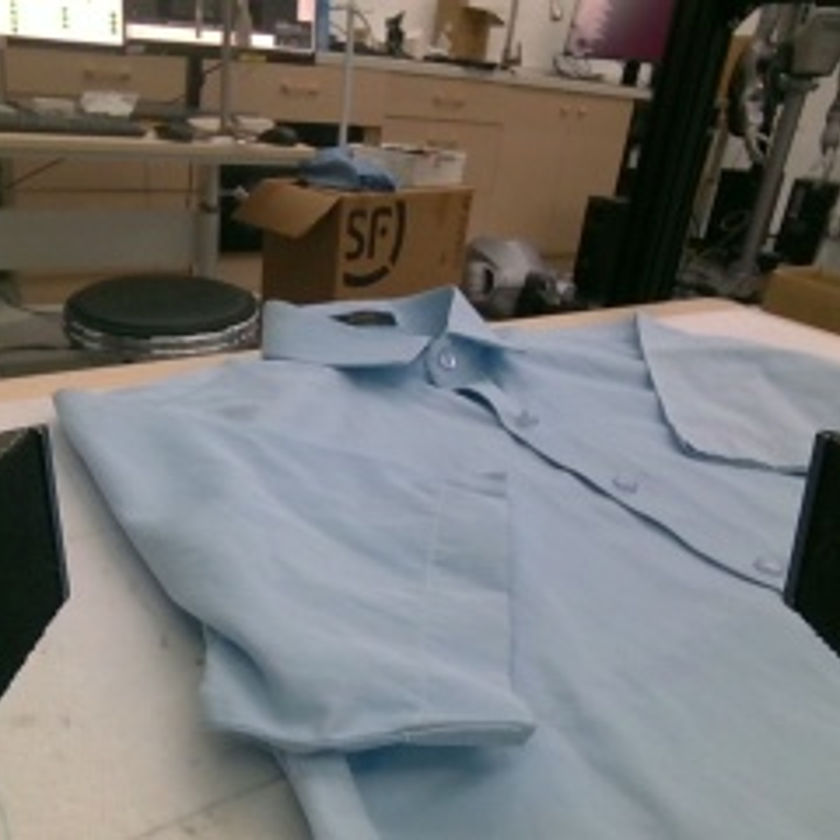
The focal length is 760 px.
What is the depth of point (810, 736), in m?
0.220
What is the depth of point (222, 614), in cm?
21.2
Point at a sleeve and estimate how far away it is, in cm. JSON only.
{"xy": [330, 554], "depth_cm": 27.0}
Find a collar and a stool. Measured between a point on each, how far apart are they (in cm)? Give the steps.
Collar: at (309, 334), depth ~ 44.9 cm
Stool: at (152, 316), depth ~ 119.6 cm
Offset across the image ~ 31.0 cm
Depth offset = 119.6 - 44.9 = 74.7 cm
Total distance = sqrt(offset across the image**2 + depth offset**2) = sqrt(31.0**2 + 74.7**2) = 80.9 cm
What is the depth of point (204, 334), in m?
1.192
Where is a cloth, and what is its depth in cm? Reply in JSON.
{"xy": [449, 526], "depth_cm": 29.3}
